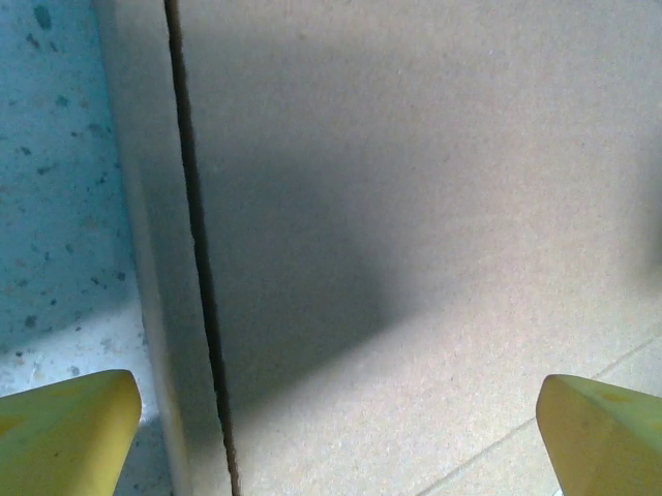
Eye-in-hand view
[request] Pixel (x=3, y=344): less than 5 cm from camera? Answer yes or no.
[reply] No.
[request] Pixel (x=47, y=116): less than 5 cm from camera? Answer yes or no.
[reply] No.
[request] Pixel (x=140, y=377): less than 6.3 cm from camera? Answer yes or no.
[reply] No.
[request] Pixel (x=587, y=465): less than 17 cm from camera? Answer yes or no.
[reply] Yes.
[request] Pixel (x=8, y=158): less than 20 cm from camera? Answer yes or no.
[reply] Yes.
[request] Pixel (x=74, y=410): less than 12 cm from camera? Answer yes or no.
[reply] Yes.
